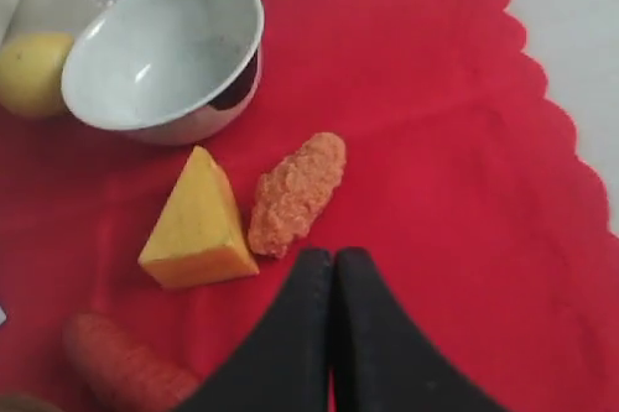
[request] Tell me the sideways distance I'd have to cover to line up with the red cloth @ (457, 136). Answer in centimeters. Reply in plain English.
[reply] The off-center distance of the red cloth @ (457, 136) from the gripper centerline is 7.0cm right.
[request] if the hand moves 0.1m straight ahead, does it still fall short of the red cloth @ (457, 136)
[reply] yes
